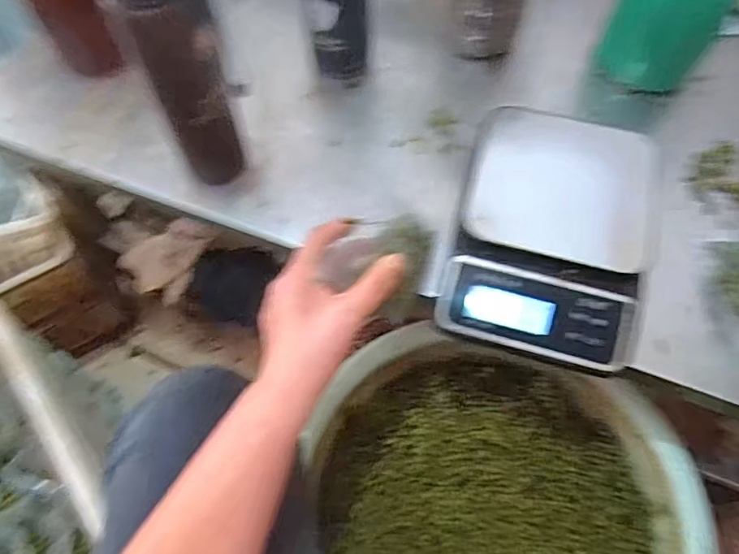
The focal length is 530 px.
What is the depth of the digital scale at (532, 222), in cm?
44.1
